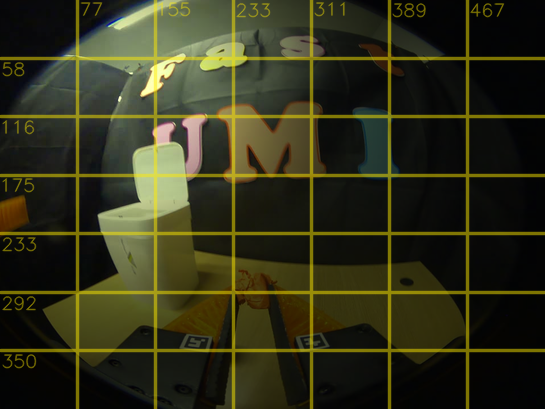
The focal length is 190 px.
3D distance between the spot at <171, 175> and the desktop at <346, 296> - 61.8 cm
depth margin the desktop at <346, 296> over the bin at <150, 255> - 13.6 cm
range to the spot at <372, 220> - 59.7 cm
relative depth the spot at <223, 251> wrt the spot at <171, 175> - 25.2 cm
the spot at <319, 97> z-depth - 54.6 cm
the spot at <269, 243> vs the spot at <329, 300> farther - the spot at <269, 243>
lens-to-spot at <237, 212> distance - 67.3 cm
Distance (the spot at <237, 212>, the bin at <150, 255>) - 40.1 cm
